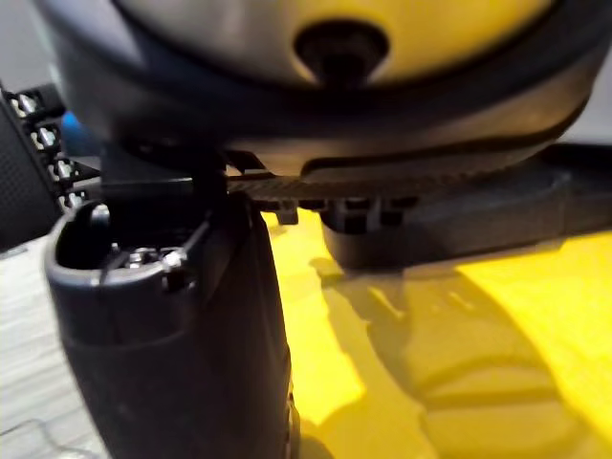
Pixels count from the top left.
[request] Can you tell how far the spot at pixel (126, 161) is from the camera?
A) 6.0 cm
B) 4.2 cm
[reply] A
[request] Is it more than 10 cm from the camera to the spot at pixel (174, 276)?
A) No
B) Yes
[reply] A
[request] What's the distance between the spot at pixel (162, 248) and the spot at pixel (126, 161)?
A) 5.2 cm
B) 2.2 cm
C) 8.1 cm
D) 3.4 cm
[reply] B
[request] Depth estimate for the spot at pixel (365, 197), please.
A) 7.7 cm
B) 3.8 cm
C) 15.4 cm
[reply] A
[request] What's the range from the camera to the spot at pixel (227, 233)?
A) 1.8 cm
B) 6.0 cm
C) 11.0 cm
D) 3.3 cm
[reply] B
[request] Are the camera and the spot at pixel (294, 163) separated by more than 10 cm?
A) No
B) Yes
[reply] A
